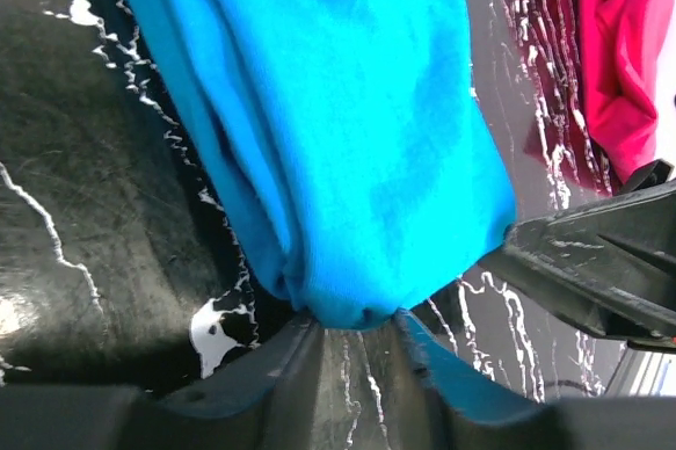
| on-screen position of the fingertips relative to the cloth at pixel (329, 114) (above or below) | below |
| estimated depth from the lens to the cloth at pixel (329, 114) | 133 mm |
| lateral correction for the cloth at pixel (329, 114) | left by 7 mm |
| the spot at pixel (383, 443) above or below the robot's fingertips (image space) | below |
